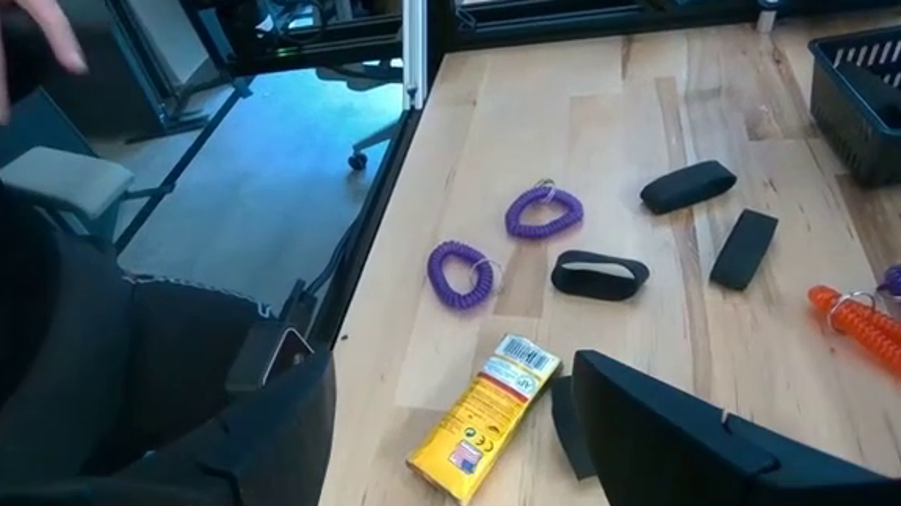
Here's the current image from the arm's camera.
Is the gap between the gripper fingertips and the purple coil at [453, 249] larger than 20 cm, measured in a straight line? Return JSON.
Answer: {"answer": true}
Given the location of the orange coil at [864, 321], what camera-frame translation (left/right, up/down, forward/back) would bring the yellow box at [456, 455] to it? (Unit: cm) Count right and down and forward as positive. Return JSON.
Answer: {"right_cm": 21.1, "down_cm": -6.7, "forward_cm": 0.3}
Need to move the gripper away from the basket at [867, 141] — which way sideways should it go? Return JSON.
Answer: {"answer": "left"}
Should the gripper be moved down or up in the picture so that it moves toward the basket at [867, 141]? Return JSON.
Answer: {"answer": "up"}
